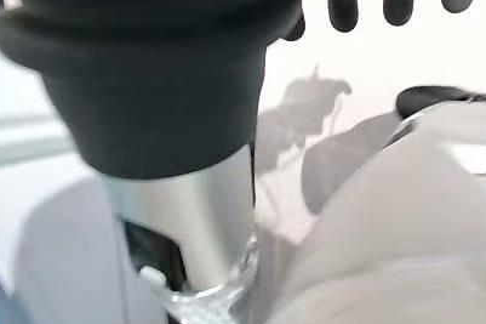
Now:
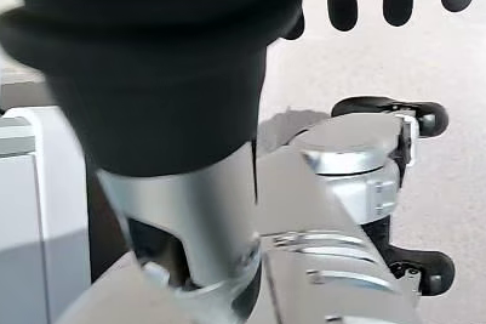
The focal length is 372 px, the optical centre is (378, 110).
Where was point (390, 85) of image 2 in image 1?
[461, 73]
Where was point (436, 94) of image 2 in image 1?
out of view
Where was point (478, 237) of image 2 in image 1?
out of view
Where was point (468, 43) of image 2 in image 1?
out of view
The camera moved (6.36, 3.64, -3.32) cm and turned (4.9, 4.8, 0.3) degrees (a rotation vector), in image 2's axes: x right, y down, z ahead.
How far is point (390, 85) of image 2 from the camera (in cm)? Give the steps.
In image 1: (461, 73)
Lens distortion: small
With the camera's turn undone = (461, 73) rotated by (-4.9, -4.8, -0.3) degrees = (428, 105)
Shift in x = 428 - 390 = 38 px
Pixels from centre = 428 - 378 = 50 px
Depth = (focal length * move right - pixels from centre * move ahead) / shift = (372 * 6.36 - 50 * (-3.32)) / 38 = (2365.92 - (-166)) / 38 = 2531.92 / 38 = 66.6 cm
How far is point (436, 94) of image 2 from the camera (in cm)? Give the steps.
In image 1: out of view, so can't triangulate
Depth ~ 64.4 cm
